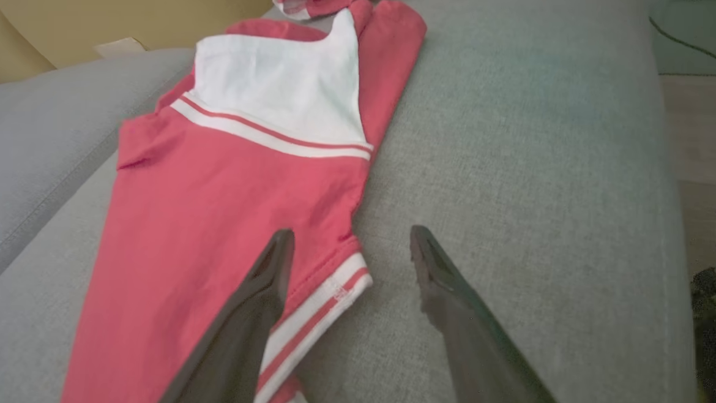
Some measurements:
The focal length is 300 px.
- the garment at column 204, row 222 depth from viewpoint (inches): 6.4
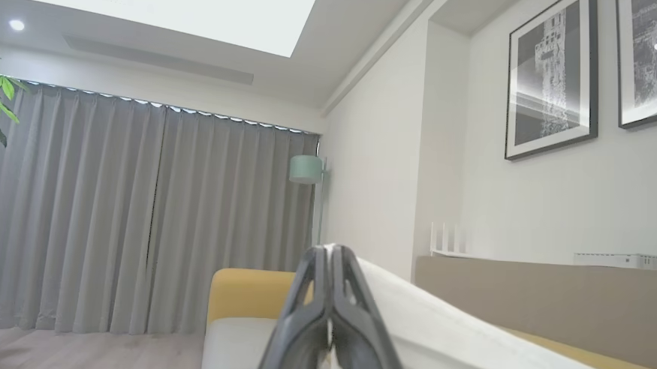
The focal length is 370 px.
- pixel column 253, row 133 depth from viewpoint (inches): 146.4
